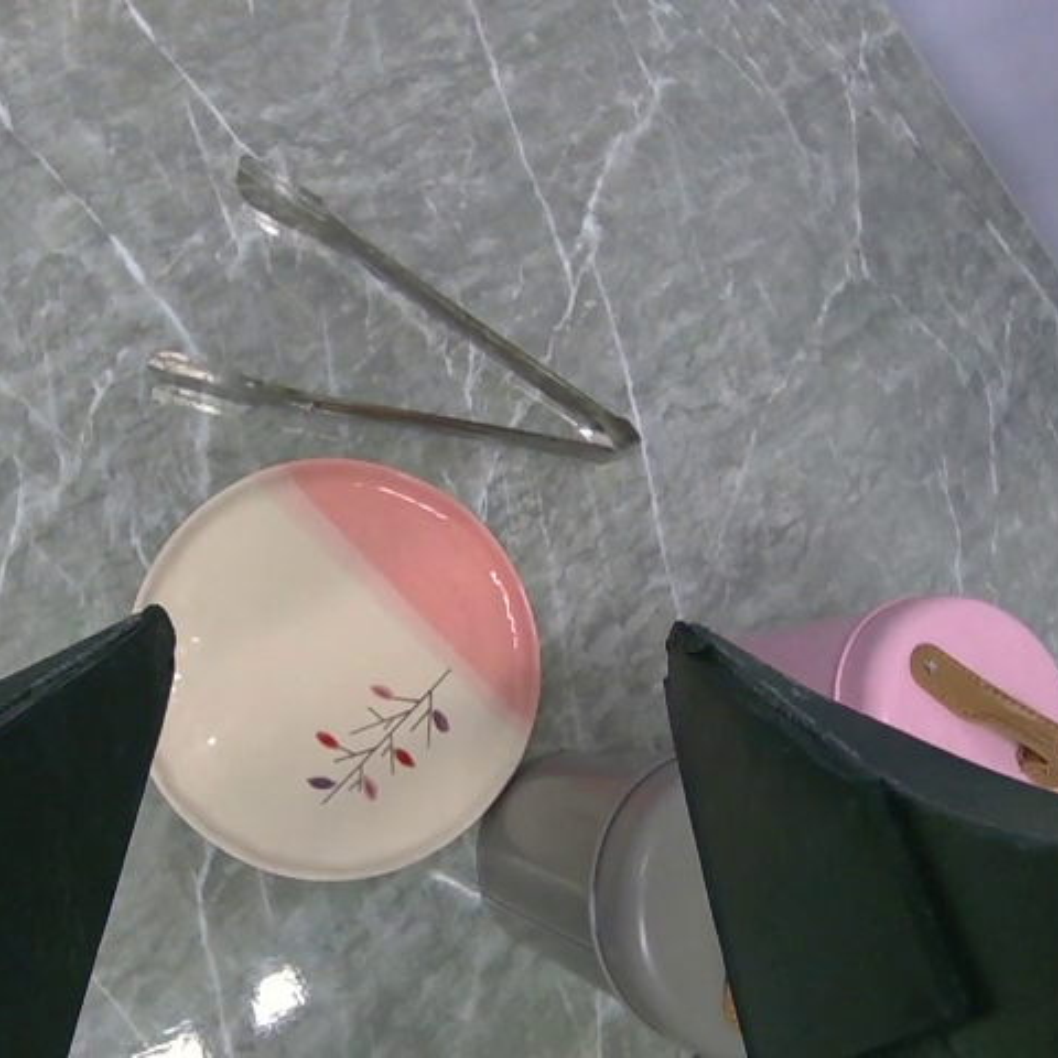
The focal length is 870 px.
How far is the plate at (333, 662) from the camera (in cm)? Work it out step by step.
True size ≈ 21.0 cm
Opposite edges: (319, 460), (364, 878)
Apparent size = √((364 - 319)² + (878 - 460)²) = 420 px
Distance = focal length · true size / apparent size = 870 · 21.0 / 420 = 43.5 cm
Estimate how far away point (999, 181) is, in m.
0.68
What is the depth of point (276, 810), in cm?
41.4
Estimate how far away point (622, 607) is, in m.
0.50
